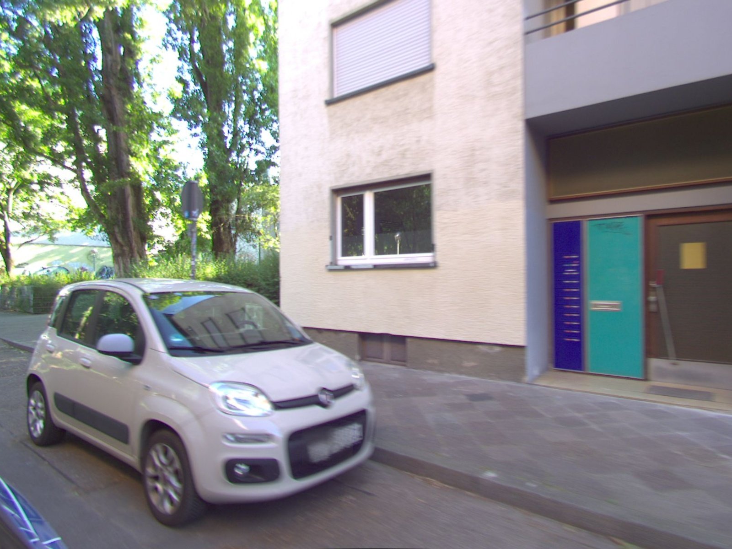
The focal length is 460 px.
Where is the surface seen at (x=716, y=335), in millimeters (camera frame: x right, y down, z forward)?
(4023, 680, 5145)

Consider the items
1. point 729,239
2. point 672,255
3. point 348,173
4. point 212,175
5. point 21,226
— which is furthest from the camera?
point 21,226

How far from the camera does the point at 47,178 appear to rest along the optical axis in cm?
3020

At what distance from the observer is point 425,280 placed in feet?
21.4

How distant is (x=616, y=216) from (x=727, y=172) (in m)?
1.19

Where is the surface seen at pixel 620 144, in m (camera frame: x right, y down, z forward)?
(3.26, -1.62, 5.76)

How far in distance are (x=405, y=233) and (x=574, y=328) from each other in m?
5.85

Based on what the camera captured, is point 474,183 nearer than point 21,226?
Yes

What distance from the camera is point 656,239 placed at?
551 cm

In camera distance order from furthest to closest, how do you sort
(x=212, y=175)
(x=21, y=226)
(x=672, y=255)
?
(x=21, y=226) > (x=212, y=175) > (x=672, y=255)

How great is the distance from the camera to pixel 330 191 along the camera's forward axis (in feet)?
25.3

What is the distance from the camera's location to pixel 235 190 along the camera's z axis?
1700 cm

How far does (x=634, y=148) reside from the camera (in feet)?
18.4

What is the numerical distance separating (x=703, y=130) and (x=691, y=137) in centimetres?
13

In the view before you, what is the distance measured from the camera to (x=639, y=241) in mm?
5601

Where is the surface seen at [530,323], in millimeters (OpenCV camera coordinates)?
(2047, 587, 5615)

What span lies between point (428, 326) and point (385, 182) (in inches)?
89.6

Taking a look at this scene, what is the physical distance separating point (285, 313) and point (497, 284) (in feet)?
9.60

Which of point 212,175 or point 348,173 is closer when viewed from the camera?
point 348,173

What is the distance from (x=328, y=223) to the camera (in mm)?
7744

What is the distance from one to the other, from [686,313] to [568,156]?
2.38 meters

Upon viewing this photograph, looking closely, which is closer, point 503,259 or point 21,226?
point 503,259

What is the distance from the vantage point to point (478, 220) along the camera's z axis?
598 centimetres
